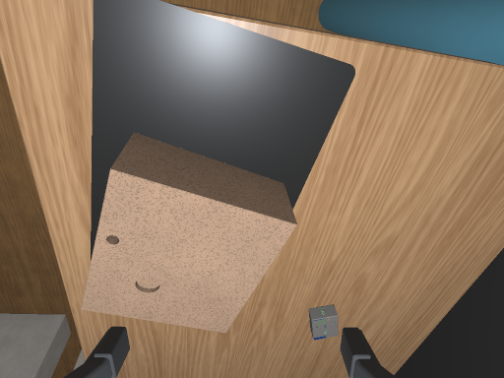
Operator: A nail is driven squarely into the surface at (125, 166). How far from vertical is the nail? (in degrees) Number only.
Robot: 90
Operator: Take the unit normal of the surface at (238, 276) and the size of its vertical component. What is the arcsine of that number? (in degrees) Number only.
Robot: 90
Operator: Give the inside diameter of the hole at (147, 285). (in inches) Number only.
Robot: 0.9
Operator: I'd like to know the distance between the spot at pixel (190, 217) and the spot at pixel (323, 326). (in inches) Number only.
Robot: 12.4
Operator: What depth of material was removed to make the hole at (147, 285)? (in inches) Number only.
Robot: 0.2
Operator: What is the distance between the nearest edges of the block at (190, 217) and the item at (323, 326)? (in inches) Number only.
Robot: 5.6
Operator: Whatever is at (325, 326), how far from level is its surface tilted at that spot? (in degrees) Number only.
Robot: 0
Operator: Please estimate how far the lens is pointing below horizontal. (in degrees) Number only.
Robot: 56
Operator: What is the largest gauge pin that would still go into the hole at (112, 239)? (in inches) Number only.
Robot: 0.4
